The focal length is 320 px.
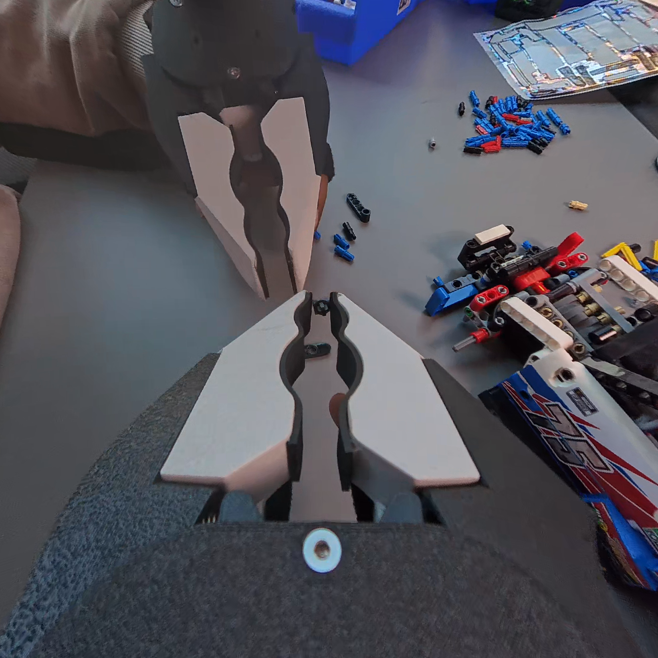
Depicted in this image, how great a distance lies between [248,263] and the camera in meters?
0.173

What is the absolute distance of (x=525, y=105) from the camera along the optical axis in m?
0.331

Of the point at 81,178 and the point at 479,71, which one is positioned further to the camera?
the point at 479,71

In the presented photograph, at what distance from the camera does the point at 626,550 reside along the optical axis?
0.142 meters

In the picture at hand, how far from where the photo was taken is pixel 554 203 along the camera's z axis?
27.1 cm

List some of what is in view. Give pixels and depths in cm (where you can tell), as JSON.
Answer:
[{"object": "sticker sheet", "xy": [589, 48], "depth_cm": 36.1}, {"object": "car", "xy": [564, 377], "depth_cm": 15.9}, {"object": "blue parts bin", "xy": [335, 2]}, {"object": "black beam", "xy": [358, 208], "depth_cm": 25.7}]

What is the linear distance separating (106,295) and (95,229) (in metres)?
0.066

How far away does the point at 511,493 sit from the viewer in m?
0.062

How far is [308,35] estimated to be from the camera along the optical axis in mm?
167

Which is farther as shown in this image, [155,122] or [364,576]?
[155,122]

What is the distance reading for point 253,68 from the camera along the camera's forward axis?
0.528ft

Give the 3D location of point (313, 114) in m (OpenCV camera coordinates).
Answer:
(-0.009, -0.114, 0.169)

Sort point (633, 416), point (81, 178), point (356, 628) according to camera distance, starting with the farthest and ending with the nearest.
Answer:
point (81, 178) → point (633, 416) → point (356, 628)

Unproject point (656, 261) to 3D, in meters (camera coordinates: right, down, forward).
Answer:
(0.242, -0.051, 0.242)

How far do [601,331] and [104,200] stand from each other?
346mm

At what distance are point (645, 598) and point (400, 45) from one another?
0.533m

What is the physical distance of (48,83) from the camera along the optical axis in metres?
0.243

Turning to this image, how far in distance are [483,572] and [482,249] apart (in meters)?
0.214
